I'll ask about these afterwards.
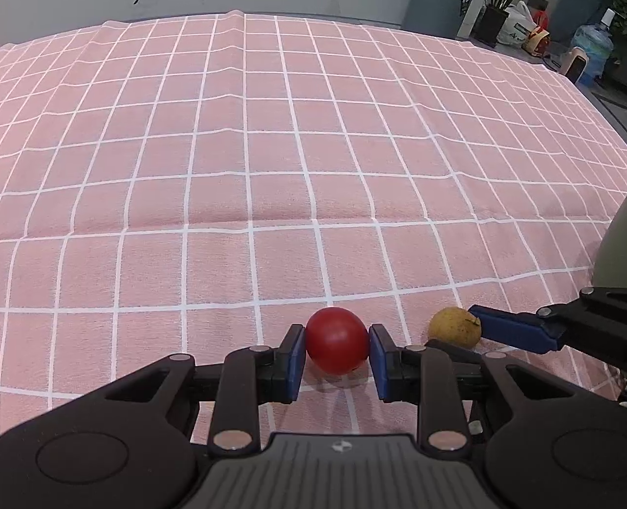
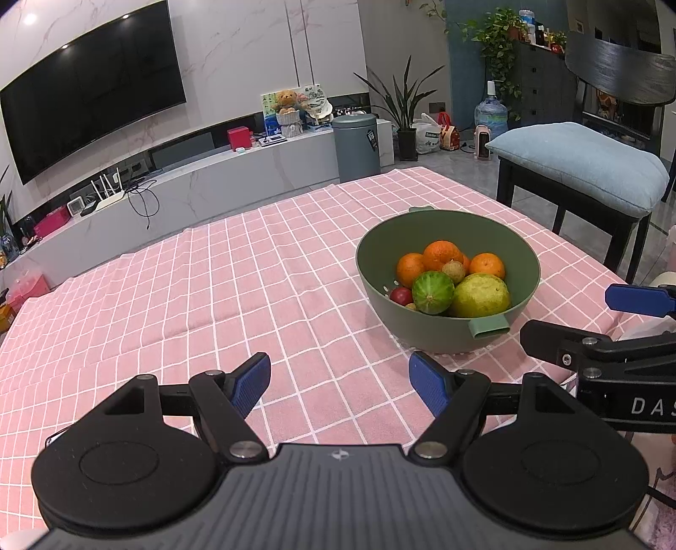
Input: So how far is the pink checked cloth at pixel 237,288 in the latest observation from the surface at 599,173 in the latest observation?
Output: 706mm.
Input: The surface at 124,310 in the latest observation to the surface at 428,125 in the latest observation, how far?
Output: 2224mm.
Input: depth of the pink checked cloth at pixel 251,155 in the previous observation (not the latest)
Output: 246mm.
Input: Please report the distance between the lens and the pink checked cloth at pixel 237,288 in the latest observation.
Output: 442mm.
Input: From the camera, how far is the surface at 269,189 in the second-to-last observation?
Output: 231mm.
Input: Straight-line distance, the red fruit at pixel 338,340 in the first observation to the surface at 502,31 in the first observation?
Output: 2188mm.
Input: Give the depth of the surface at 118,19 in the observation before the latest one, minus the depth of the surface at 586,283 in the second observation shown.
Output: 792mm.
